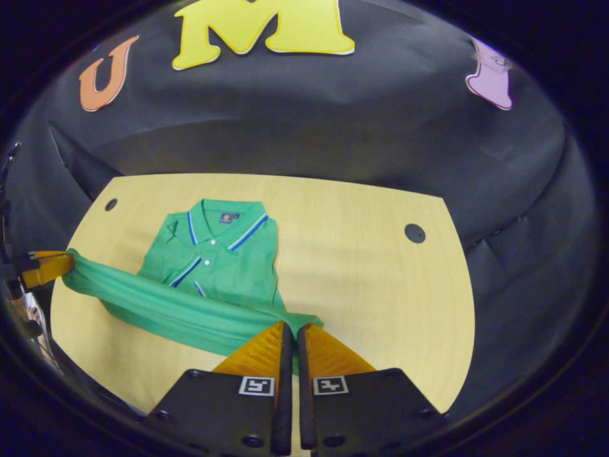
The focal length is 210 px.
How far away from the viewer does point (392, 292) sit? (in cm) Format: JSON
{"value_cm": 32.7}

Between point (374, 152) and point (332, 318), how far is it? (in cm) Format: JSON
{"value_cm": 39.1}

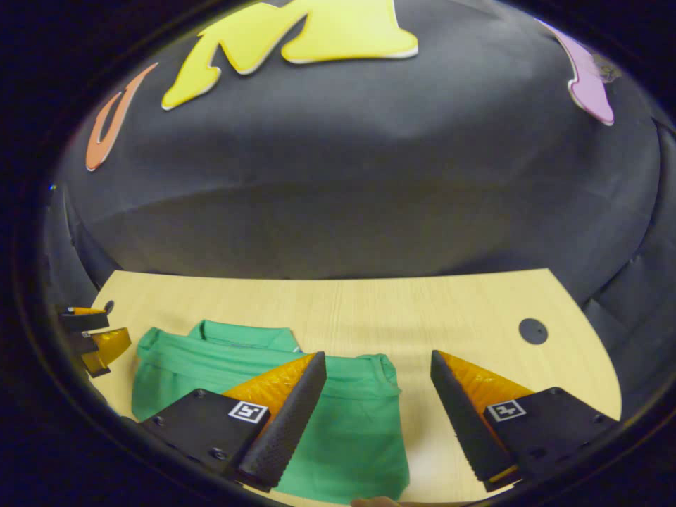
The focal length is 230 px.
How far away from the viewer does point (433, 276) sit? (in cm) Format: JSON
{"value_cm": 35.6}

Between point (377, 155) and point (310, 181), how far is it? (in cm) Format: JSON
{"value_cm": 8.5}

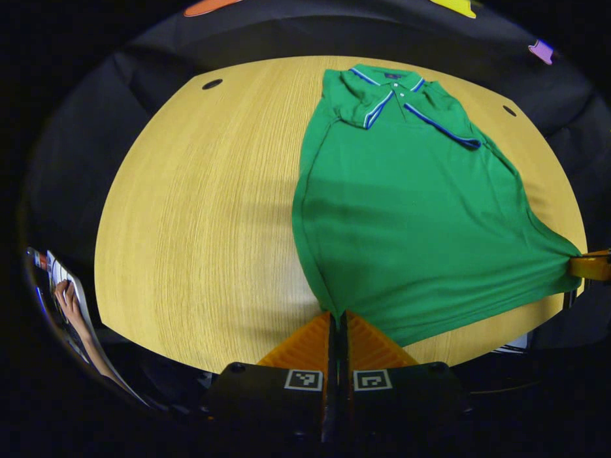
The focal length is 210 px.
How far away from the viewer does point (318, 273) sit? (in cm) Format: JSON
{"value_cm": 22.3}

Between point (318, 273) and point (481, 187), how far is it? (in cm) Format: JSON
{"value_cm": 30.4}

